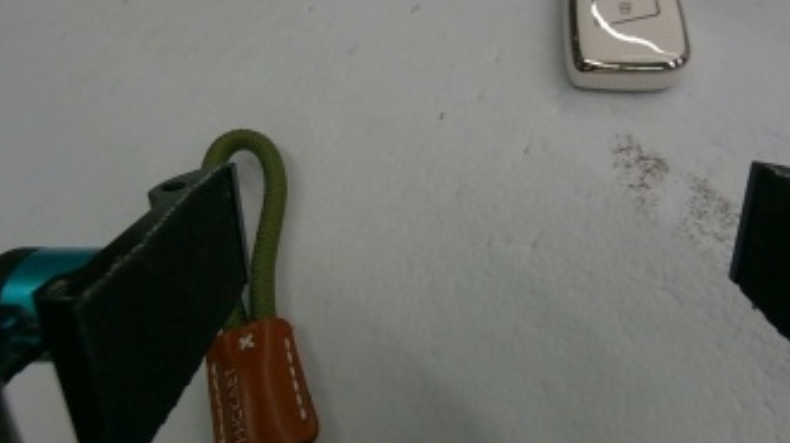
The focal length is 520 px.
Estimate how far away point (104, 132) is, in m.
0.191
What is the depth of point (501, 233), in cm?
15.9
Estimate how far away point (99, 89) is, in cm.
20.3
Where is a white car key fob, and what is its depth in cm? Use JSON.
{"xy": [628, 49], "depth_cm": 17.4}
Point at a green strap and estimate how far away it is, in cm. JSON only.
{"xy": [240, 140], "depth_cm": 17.4}
